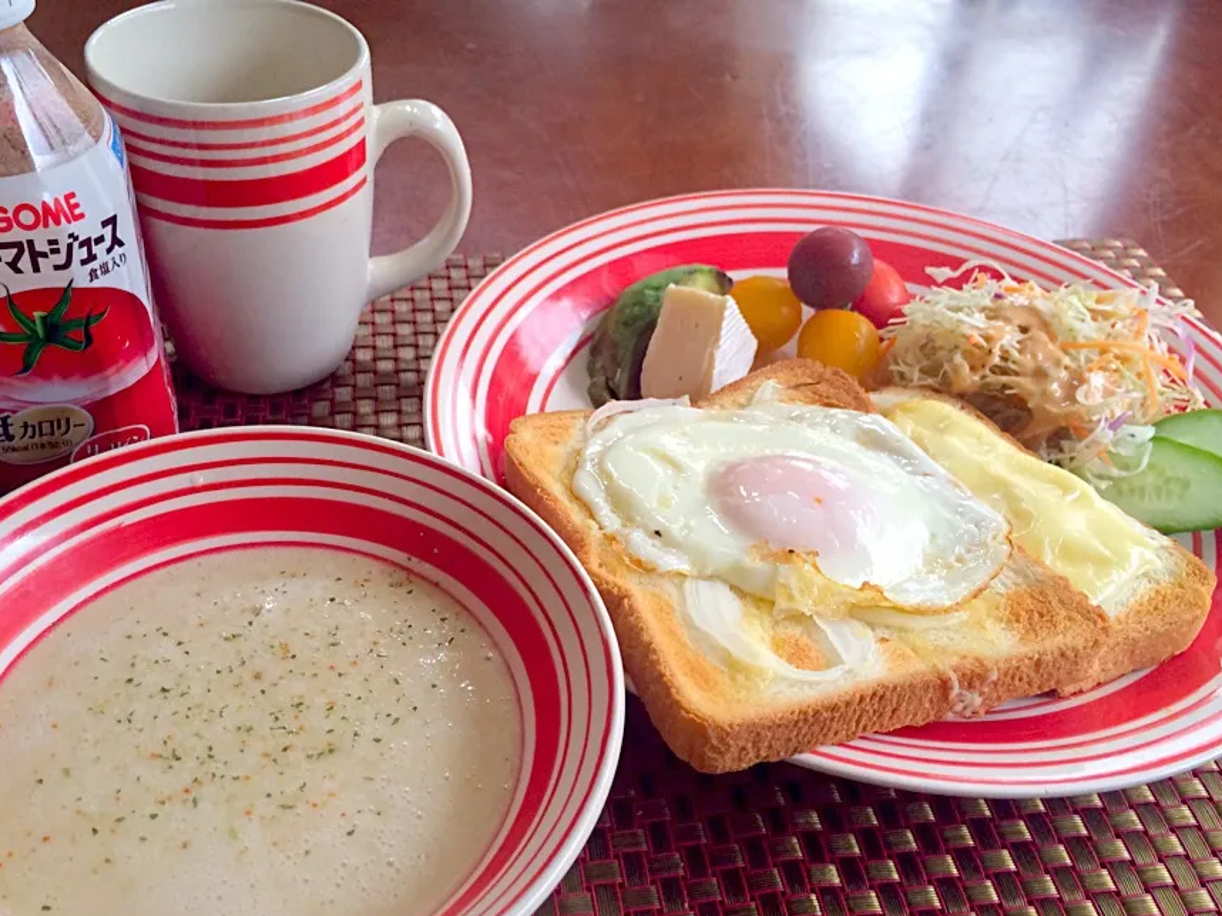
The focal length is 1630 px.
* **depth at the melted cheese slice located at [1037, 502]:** 40.5 centimeters
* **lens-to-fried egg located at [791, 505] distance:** 38.2 centimeters
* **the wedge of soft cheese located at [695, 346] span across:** 2.8 centimeters
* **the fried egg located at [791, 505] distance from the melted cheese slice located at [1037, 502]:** 6.8 centimeters
